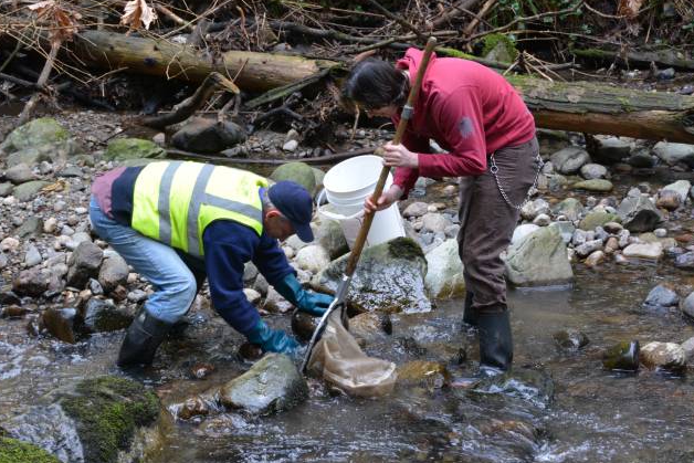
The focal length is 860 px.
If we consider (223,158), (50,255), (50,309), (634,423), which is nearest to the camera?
(634,423)

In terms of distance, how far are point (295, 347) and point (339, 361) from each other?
41 cm

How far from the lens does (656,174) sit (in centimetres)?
730

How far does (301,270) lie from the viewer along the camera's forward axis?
5.78 meters

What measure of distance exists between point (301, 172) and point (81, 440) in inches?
160

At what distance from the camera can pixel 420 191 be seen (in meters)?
7.27

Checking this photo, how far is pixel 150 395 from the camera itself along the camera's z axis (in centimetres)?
365

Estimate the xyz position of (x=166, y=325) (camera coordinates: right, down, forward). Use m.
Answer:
(-0.91, 0.47, 4.34)

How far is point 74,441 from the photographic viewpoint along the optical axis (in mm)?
3165

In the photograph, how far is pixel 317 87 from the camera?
8407mm

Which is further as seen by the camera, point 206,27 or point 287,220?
point 206,27

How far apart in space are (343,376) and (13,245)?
316 centimetres

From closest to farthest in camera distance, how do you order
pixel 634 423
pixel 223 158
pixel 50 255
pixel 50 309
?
pixel 634 423 < pixel 50 309 < pixel 50 255 < pixel 223 158

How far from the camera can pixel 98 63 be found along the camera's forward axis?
368 inches

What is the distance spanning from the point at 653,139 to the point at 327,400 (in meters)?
4.19

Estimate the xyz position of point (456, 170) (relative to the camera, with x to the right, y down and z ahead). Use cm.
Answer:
(47, -26, 370)

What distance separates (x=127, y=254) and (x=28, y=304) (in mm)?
1490

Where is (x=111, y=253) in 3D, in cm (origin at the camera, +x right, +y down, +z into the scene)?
(-162, 15, 592)

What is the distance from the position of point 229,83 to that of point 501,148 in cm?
439

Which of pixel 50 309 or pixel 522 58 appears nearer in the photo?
pixel 50 309

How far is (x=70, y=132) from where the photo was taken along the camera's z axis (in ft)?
28.5

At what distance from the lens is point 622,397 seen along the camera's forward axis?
407cm
